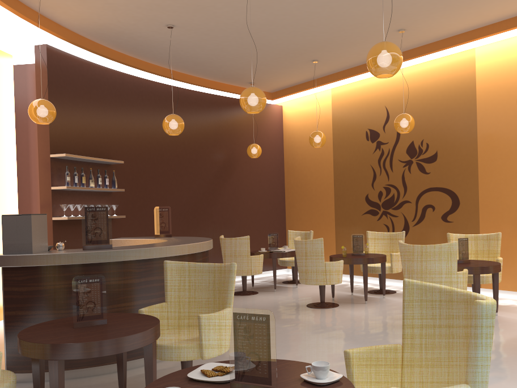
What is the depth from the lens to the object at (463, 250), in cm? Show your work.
Edges: (463, 237), (463, 260)
Actual span across the line of sight ≈ 28.5 cm
Apparent span = 260 - 237 = 23 px
Focal length ≈ 500 px
Distance = focal length · actual span / apparent span = 500 · 28.5 / 23 = 619.6 cm
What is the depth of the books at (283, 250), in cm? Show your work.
Edges: (270, 251), (295, 249)
Actual span across the line of sight ≈ 45.3 cm
Apparent span = √((295 - 270)² + (251 - 249)²) = 25 px
Distance = focal length · actual span / apparent span = 500 · 45.3 / 25 = 906.0 cm
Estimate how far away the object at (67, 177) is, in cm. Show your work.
Edges: (67, 166), (67, 187)
Actual span across the line of sight ≈ 29.4 cm
Apparent span = 187 - 166 = 21 px
Distance = focal length · actual span / apparent span = 500 · 29.4 / 21 = 700.0 cm
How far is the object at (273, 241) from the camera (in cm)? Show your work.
Edges: (272, 233), (273, 250)
Actual span across the line of sight ≈ 31.3 cm
Apparent span = √((273 - 272)² + (250 - 233)²) = 17 px
Distance = focal length · actual span / apparent span = 500 · 31.3 / 17 = 920.6 cm
